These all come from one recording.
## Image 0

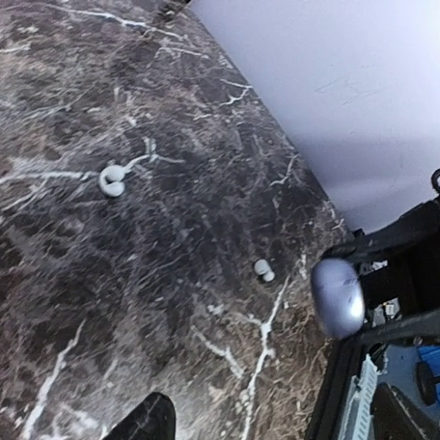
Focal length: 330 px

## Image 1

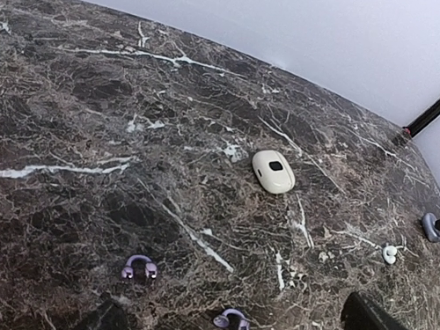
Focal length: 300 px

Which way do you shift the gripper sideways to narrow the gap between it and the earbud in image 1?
Left.

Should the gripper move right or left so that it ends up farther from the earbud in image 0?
Right.

